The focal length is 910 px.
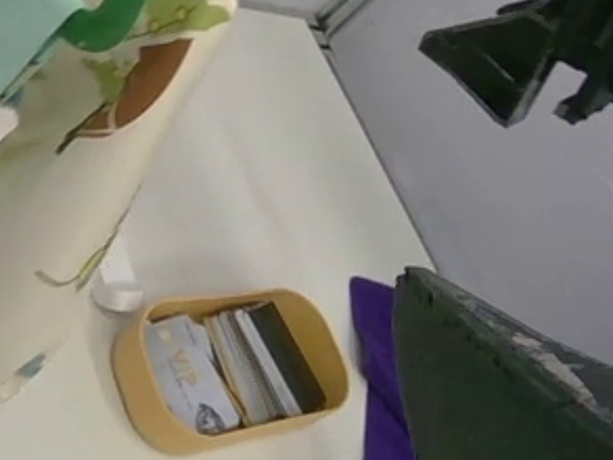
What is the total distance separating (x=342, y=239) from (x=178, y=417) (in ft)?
1.03

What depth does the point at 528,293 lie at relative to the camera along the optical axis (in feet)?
3.23

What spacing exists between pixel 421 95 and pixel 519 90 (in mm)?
546

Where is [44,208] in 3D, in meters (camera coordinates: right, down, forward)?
(-0.092, -0.007, 0.308)

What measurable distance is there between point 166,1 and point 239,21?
70.5 centimetres

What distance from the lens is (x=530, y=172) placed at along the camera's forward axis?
983 millimetres

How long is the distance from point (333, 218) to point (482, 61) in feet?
1.22

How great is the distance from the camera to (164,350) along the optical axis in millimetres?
627

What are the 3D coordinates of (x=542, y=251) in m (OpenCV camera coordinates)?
(0.232, 0.020, 0.979)

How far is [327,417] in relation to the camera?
2.423ft

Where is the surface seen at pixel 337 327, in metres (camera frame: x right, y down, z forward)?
(0.023, 0.083, 0.803)

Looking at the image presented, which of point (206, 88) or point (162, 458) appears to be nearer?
point (162, 458)

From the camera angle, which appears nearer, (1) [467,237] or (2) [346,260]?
(2) [346,260]

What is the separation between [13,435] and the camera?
54.0cm

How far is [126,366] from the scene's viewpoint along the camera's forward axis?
0.61m

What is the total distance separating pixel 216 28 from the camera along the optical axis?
27.3cm

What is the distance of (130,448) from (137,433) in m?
0.01

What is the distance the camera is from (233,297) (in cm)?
68.3

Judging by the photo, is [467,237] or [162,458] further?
[467,237]

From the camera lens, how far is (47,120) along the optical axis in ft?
0.97

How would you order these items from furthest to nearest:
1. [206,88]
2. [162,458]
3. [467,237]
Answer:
[467,237] > [206,88] > [162,458]

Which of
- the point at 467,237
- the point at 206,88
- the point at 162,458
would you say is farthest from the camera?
the point at 467,237

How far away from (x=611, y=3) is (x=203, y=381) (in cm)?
34.8
